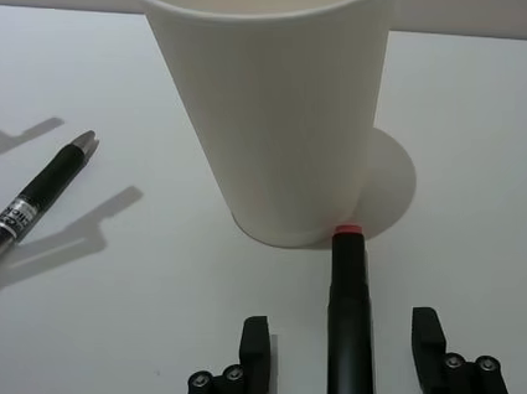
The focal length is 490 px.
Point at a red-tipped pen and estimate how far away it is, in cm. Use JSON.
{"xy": [350, 275], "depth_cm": 18.1}
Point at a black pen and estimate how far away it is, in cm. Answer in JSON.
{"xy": [11, 223], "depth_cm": 21.4}
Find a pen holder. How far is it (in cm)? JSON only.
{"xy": [272, 77], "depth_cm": 13.5}
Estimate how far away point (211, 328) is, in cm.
18.8
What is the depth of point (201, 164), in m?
0.25
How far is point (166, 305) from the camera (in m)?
0.20
